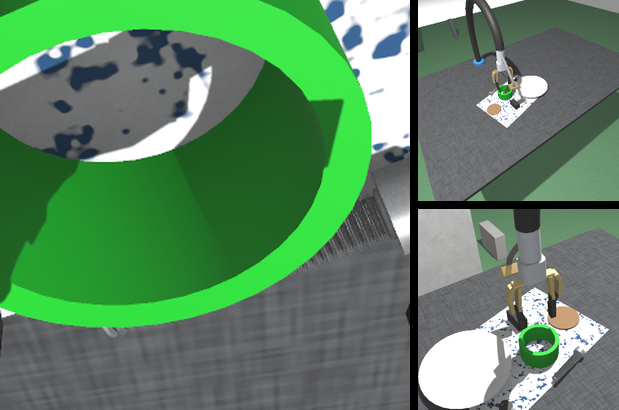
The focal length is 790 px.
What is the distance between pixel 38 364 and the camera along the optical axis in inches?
11.33

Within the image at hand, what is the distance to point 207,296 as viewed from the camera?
0.608 ft

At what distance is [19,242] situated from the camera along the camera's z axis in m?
0.181

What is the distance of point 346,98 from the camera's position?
0.147 metres

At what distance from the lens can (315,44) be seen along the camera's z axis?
137mm

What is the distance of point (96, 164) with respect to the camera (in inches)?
8.43

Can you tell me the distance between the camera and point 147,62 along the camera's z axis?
0.633 ft

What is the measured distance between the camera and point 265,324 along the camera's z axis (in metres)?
0.289

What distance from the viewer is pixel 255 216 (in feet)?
0.610
